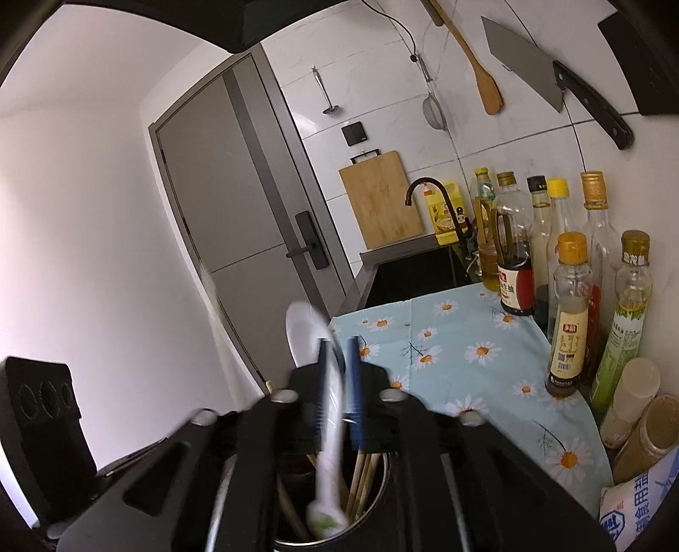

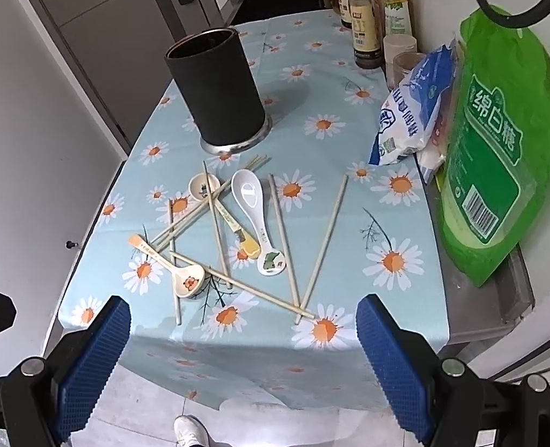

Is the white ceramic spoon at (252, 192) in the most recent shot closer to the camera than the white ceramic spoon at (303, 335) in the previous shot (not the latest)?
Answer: No.
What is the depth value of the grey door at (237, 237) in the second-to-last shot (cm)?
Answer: 131.1cm.
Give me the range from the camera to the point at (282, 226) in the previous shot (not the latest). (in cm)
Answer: 122.2cm.
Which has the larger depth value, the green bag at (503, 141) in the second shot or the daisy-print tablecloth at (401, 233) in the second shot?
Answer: The daisy-print tablecloth.
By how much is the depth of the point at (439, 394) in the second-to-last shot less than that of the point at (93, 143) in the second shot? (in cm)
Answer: 143.4cm.
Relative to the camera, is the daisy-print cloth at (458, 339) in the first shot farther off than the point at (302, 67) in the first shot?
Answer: No.
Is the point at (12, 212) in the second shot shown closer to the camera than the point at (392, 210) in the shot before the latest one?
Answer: No.
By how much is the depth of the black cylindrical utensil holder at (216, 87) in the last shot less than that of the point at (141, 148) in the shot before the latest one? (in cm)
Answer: 75.3cm.
